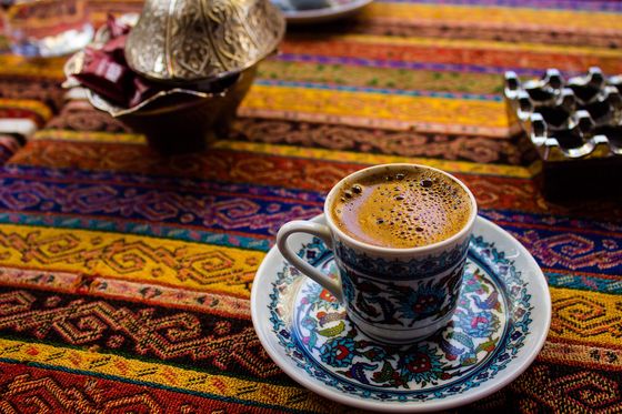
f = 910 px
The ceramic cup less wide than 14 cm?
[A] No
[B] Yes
[B]
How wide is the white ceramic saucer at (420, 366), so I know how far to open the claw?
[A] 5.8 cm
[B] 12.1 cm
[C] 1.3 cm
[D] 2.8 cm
[B]
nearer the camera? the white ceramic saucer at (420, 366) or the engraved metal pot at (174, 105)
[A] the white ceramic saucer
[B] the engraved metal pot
[A]
